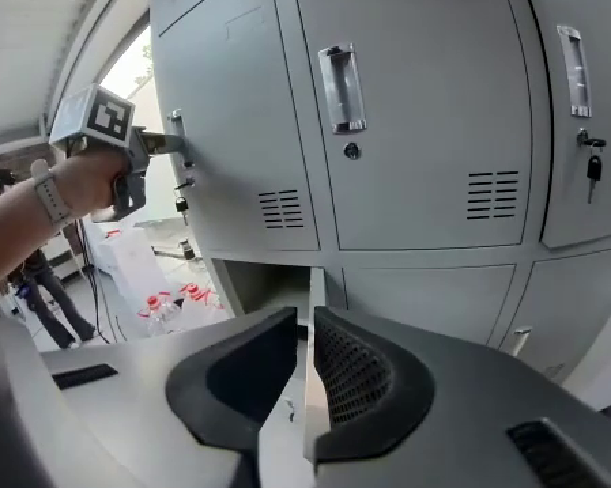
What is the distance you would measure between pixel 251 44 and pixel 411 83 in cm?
21.9

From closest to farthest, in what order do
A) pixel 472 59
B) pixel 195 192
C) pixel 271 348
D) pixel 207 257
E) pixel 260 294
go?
pixel 271 348, pixel 472 59, pixel 195 192, pixel 207 257, pixel 260 294

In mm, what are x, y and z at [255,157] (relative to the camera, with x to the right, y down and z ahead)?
(-75, -125, 277)

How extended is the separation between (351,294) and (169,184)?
1745 millimetres

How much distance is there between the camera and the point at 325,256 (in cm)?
31.9

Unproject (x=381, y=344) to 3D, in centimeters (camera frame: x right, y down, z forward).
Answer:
(2.8, 3.9, 7.3)

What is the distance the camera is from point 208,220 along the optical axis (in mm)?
377

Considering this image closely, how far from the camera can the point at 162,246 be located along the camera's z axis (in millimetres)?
1957

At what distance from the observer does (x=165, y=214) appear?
1.68 m

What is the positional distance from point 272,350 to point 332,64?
0.901 feet

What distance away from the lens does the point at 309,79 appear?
20.0 cm

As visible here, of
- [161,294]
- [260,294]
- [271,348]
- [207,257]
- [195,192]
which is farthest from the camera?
[161,294]

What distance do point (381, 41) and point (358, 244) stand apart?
260mm

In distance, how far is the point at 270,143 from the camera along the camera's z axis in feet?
0.85

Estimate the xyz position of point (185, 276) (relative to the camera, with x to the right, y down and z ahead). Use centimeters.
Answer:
(-91.4, 27.4, 148.7)

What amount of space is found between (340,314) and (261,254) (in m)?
0.28

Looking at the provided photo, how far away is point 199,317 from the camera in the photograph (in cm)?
106.0

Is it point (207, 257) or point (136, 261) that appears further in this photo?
point (136, 261)

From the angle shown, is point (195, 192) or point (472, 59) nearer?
point (472, 59)

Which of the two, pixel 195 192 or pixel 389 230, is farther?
pixel 195 192

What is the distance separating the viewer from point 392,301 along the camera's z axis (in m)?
0.32

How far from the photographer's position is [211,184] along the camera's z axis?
1.084ft

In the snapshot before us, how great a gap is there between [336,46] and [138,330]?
200.5 cm
